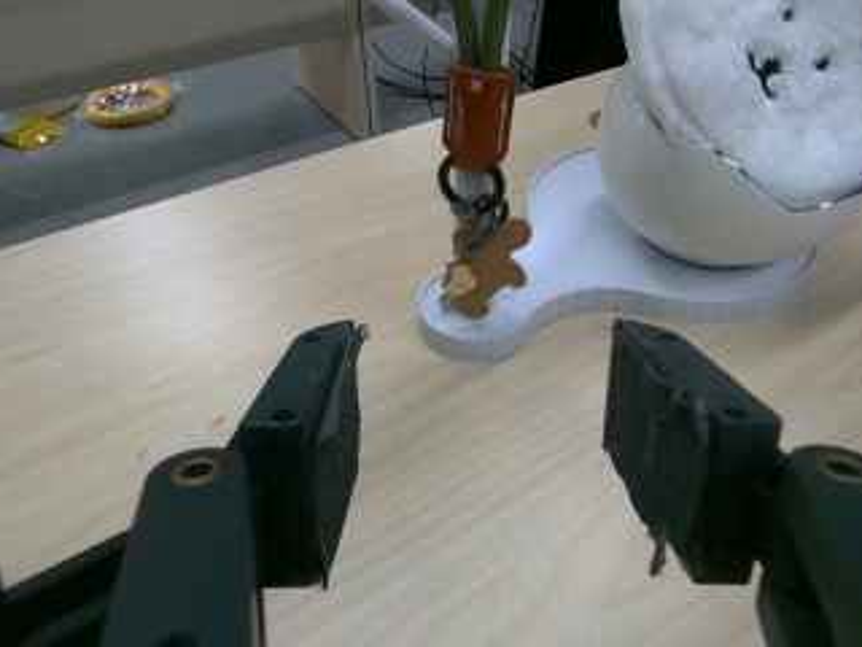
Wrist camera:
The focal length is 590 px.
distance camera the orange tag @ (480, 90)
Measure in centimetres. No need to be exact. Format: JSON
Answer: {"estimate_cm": 20}
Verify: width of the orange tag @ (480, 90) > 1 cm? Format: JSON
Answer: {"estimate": true}
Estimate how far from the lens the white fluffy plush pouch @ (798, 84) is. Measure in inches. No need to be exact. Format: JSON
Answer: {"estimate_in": 10}
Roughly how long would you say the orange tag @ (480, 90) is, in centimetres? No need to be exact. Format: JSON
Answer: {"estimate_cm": 4}
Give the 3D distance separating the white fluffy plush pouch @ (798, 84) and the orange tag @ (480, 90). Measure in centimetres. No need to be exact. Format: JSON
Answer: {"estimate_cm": 15}
